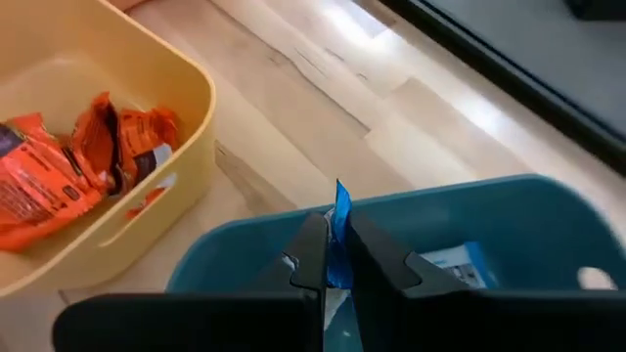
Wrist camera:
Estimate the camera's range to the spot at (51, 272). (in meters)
About 0.127 meters from the camera.
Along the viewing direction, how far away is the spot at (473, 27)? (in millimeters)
It's 297 millimeters away.
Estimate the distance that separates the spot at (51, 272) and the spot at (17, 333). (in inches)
Roughly 3.8 inches in a straight line.
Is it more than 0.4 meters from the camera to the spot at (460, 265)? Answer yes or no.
No.
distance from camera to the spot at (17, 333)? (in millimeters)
Roughly 181 millimeters from the viewpoint.
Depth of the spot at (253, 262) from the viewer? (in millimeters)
The spot at (253, 262) sits about 162 millimeters away.
